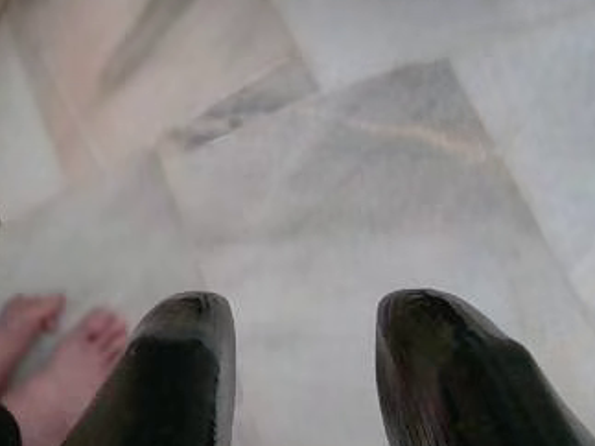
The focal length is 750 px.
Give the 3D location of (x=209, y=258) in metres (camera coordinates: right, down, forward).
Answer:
(-0.100, 0.040, 0.825)

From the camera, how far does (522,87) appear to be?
74.9 centimetres

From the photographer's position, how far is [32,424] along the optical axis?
0.800 metres

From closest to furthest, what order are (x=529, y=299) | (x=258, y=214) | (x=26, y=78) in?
(x=529, y=299), (x=258, y=214), (x=26, y=78)

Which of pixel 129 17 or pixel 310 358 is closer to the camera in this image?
pixel 310 358

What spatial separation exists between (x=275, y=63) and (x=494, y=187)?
0.930 feet

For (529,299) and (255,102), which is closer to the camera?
(529,299)

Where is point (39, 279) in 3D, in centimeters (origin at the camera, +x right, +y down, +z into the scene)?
(-31.8, 6.8, 89.5)

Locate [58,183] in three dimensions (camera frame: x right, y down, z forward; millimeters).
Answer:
(-299, -50, 913)

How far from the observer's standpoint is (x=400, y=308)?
9.4 cm

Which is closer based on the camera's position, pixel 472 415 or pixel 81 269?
pixel 472 415

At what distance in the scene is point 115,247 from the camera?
0.868m

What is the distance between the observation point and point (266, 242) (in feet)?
2.642

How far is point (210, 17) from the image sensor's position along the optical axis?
891mm

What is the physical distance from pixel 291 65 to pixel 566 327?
15.74 inches

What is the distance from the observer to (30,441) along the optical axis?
2.637ft

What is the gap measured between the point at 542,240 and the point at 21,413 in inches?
22.61

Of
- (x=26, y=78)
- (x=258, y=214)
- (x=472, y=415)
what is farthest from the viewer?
(x=26, y=78)

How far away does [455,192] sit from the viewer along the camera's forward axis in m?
0.747

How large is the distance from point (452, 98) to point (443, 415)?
2.390 feet

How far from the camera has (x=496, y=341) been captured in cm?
7.8

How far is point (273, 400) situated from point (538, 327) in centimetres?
27.0
